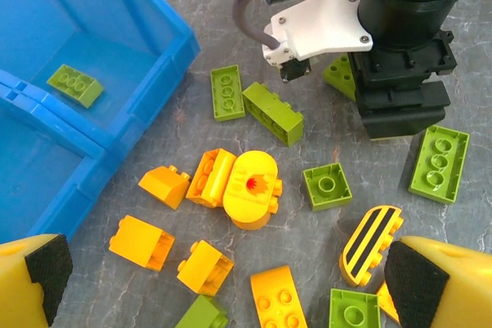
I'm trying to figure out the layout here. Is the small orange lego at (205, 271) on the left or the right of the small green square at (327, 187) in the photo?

Left.

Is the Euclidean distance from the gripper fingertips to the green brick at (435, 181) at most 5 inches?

No.

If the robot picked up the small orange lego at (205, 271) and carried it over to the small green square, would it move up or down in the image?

Up.

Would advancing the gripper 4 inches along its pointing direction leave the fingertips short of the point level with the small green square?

Yes.

